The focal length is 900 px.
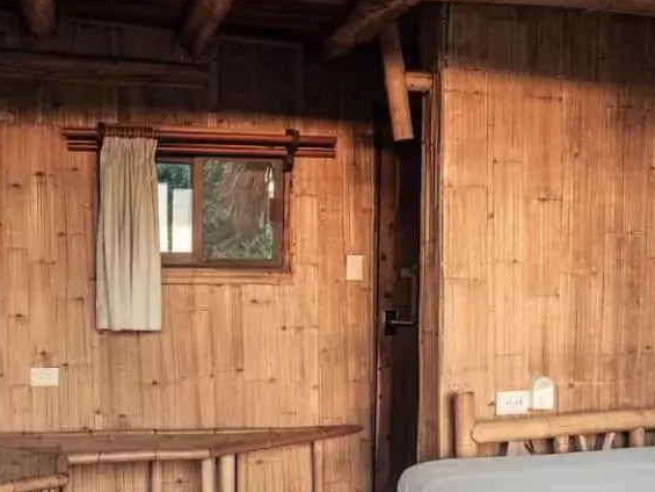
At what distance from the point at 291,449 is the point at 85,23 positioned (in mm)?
2320

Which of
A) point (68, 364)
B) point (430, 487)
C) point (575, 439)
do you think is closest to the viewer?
point (430, 487)

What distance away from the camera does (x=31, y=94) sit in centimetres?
442

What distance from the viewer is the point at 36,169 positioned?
4.41 m

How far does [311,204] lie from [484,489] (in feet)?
7.00

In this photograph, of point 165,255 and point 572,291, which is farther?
point 165,255

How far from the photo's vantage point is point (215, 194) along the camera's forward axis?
15.1 feet

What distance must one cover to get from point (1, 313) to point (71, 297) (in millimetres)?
324

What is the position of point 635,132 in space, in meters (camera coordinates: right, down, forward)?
(1.30, -0.47, 3.77)

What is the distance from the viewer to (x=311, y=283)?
4.63m

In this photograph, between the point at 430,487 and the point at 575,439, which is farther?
the point at 575,439

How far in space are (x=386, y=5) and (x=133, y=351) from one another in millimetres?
2090

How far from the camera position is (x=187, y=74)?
4.50m

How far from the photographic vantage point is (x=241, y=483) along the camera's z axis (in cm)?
454

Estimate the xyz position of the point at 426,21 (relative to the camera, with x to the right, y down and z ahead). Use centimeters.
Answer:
(40, -90, 370)

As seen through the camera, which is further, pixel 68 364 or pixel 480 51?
pixel 68 364

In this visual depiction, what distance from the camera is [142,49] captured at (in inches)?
177

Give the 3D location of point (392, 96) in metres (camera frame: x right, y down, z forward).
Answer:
(0.27, -0.59, 3.66)

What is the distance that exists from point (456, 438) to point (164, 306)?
176 centimetres

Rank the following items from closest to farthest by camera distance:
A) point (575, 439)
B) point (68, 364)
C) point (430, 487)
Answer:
point (430, 487)
point (575, 439)
point (68, 364)

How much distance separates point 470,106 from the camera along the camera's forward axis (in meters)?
3.56

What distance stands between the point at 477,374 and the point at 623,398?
0.71 meters

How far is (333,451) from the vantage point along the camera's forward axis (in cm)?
472
